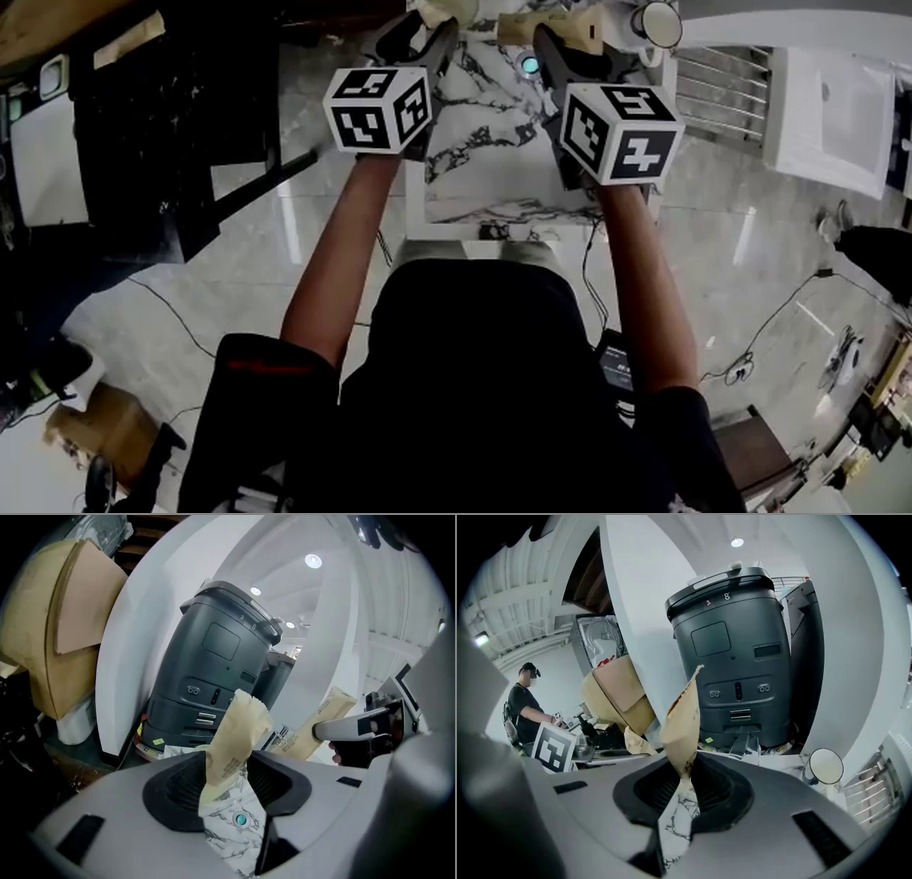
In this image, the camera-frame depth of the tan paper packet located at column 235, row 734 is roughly 4 inches.
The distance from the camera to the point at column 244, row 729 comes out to 4 inches.
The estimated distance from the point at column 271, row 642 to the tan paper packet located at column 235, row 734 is 26 inches.
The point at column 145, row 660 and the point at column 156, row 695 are 10 inches apart.
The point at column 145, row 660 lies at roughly 20 inches from the camera.
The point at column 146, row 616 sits 12 inches from the camera.
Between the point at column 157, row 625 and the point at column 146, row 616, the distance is 7 inches.
